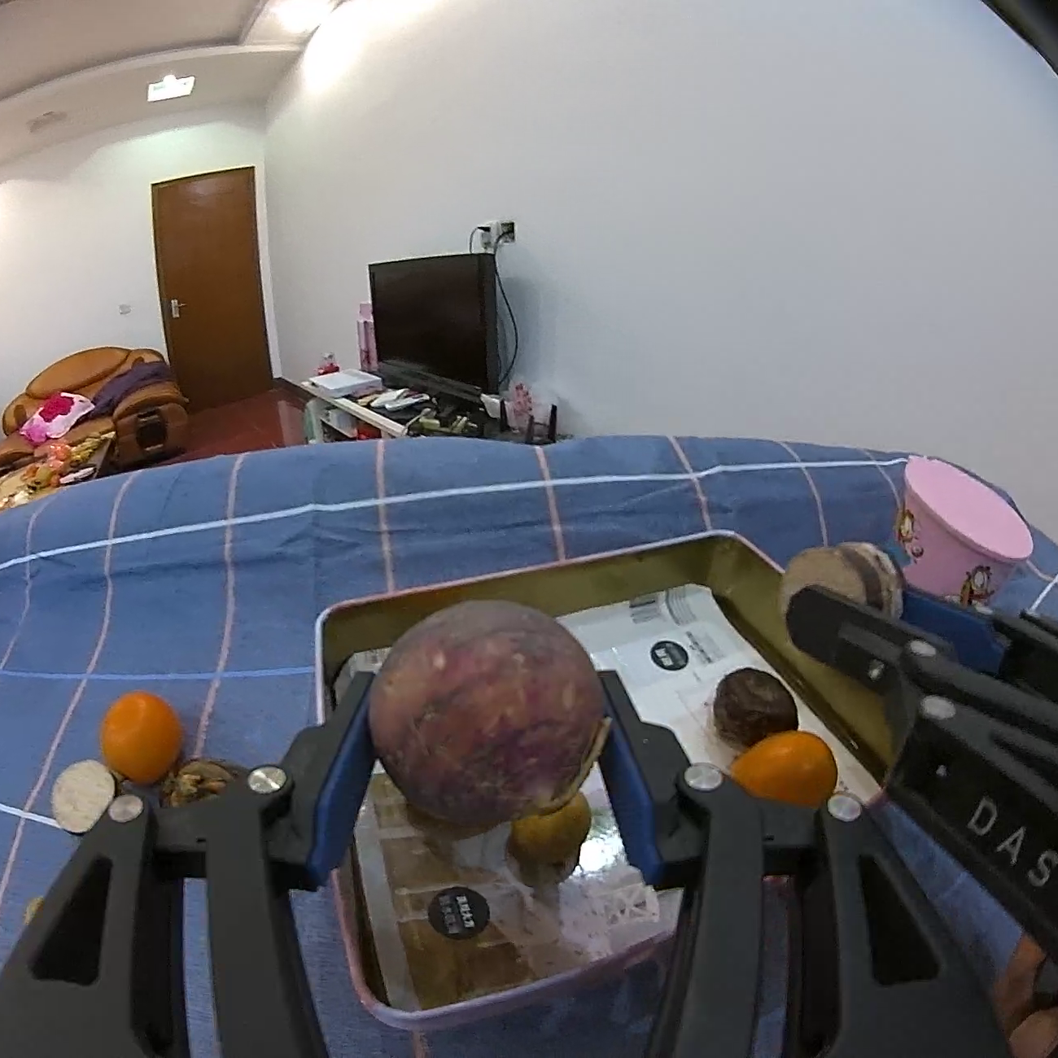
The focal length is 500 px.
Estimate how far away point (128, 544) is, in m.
0.245
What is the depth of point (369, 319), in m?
2.001
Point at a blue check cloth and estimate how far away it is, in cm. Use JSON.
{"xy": [174, 570], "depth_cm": 24.4}
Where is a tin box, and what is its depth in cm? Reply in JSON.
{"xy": [744, 562], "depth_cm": 22.4}
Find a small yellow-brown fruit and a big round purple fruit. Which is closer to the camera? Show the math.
Small yellow-brown fruit: at (553, 831), depth ≈ 13.5 cm
Big round purple fruit: at (487, 717), depth ≈ 8.3 cm
Compare the depths: 8.3 < 13.5
Answer: big round purple fruit
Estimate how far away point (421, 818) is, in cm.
15.7
